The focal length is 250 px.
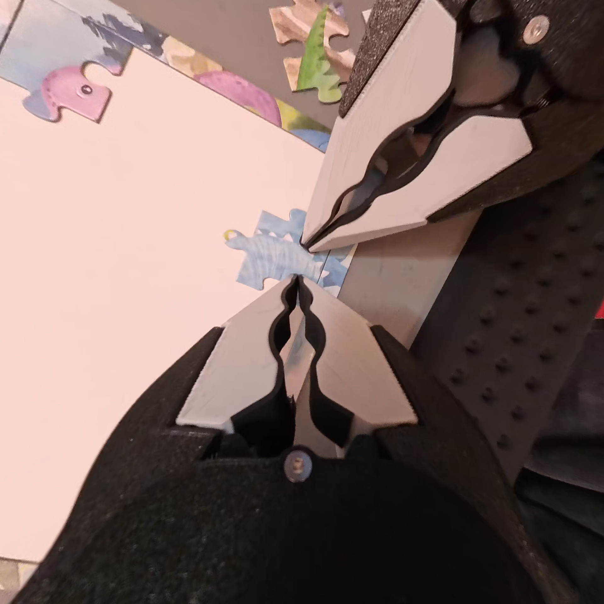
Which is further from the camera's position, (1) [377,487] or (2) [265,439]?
(2) [265,439]

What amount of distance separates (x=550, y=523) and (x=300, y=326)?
242mm

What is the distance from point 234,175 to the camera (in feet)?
0.481

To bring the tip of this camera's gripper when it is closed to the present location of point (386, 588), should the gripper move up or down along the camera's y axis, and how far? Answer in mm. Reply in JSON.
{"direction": "down", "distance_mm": 57}

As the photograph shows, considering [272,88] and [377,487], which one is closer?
[377,487]

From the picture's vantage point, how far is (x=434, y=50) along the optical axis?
0.280 feet

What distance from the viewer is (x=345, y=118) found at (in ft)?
0.341

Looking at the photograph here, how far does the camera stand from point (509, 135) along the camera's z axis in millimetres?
91

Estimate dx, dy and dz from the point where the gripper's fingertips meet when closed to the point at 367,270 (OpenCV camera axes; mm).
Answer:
(43, -7, 14)

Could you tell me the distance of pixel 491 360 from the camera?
0.535ft

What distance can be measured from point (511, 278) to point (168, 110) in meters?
0.229

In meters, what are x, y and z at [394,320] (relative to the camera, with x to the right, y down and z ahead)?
(0.063, 0.013, 0.173)

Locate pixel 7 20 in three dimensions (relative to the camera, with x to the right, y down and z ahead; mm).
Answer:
(-141, -135, 121)

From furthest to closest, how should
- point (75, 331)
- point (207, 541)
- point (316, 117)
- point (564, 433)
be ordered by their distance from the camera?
point (564, 433) → point (316, 117) → point (75, 331) → point (207, 541)

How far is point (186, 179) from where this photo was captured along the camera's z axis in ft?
0.464

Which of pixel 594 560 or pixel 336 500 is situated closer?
pixel 336 500

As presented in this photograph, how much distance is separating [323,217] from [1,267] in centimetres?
16.2

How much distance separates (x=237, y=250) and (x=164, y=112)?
0.082 metres

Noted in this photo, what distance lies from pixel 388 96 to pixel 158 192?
12.1cm

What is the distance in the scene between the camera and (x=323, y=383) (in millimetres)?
74

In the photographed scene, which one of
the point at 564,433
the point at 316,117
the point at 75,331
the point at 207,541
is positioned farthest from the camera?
the point at 564,433

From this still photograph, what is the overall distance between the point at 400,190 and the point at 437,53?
4.4 cm

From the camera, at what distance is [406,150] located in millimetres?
168

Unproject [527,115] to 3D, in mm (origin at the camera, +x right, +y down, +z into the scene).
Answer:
(81, -67, 91)

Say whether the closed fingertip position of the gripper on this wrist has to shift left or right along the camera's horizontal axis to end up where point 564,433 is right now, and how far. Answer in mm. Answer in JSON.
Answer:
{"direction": "right", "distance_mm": 199}

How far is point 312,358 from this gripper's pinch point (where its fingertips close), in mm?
52

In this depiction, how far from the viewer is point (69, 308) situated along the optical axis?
13.2 centimetres
